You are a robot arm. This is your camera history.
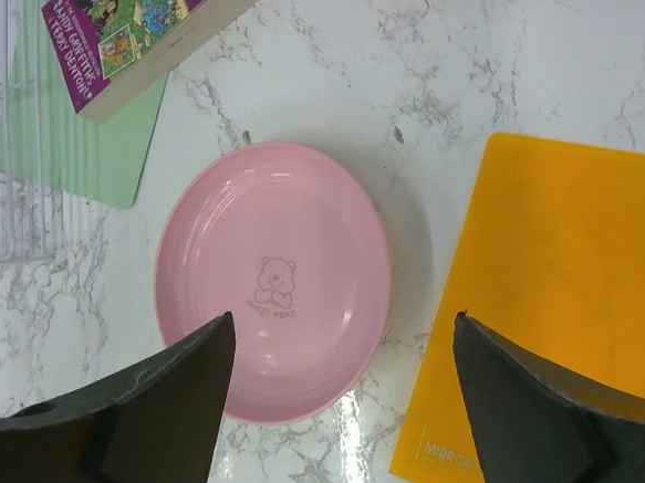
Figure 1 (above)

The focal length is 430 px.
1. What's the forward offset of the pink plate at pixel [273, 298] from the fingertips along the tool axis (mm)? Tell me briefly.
Something like 118 mm.
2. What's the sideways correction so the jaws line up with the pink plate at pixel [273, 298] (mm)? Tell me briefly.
It comes to 55 mm to the left.
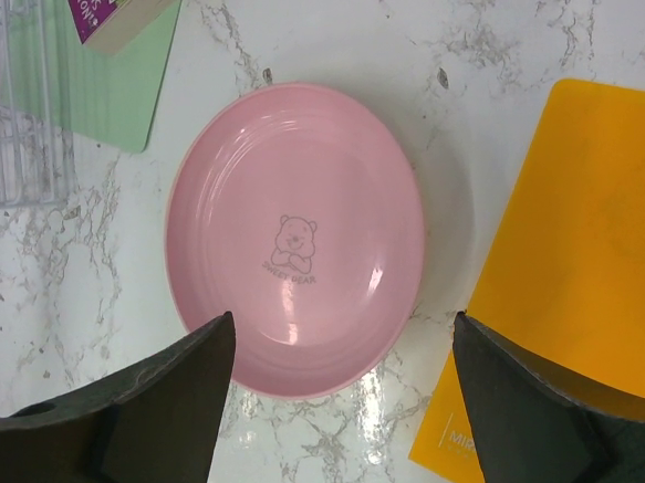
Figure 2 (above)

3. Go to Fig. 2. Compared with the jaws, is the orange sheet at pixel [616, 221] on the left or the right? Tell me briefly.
From what I can see, right.
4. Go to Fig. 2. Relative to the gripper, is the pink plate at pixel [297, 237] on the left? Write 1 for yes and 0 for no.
1
